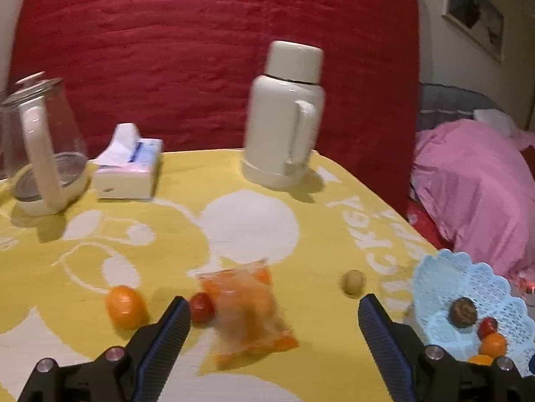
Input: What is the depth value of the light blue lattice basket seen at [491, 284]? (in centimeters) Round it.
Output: approximately 28 cm
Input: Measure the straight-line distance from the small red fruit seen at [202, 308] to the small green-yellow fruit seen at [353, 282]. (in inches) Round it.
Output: approximately 6 in
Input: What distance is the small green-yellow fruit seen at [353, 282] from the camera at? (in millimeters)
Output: approximately 285 mm
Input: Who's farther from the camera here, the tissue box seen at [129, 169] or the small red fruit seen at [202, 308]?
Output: the tissue box
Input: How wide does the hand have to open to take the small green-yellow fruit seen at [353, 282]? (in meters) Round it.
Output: approximately 0.03 m
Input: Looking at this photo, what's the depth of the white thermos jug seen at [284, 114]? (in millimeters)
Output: approximately 380 mm
